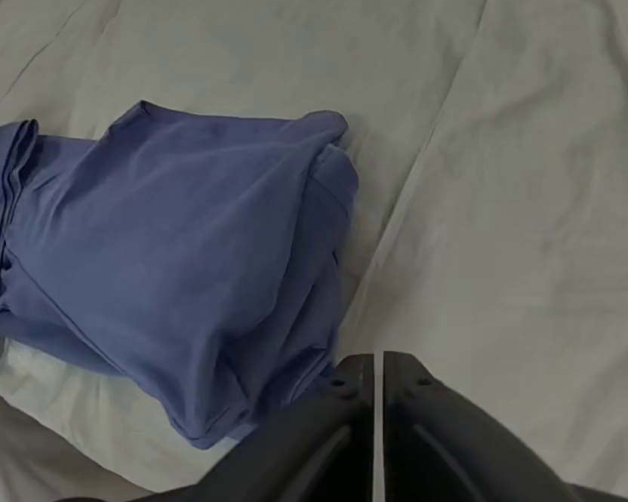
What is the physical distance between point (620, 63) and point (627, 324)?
7.52 inches

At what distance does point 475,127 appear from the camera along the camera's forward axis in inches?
9.38

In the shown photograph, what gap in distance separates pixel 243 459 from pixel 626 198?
0.236m

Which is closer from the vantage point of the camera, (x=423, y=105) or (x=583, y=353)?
(x=583, y=353)

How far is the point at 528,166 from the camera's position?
0.221 metres

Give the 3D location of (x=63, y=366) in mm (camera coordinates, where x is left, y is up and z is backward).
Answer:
(159, -77, -242)

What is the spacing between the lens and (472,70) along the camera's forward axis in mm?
256

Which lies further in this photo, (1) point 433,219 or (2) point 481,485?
(1) point 433,219

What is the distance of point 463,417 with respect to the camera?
0.255 feet

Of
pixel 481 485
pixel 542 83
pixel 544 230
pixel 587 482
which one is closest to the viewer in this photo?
pixel 481 485

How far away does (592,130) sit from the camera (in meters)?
0.219

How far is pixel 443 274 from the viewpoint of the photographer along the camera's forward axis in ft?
0.693

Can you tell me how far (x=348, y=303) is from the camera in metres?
0.217

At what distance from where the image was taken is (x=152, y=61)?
1.113 feet

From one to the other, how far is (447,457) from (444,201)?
176mm

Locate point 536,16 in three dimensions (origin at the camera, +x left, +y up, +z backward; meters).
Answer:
(-0.170, 0.179, -0.265)

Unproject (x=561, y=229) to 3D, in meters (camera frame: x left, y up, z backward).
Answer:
(-0.131, 0.008, -0.203)

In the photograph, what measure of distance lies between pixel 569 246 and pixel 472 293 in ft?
0.194

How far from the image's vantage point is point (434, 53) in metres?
0.270

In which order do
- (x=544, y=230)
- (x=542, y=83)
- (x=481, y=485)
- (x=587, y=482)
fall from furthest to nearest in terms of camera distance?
(x=542, y=83) > (x=544, y=230) > (x=587, y=482) > (x=481, y=485)

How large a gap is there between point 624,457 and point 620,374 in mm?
42

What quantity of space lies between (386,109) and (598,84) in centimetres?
15.0

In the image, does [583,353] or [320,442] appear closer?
[320,442]
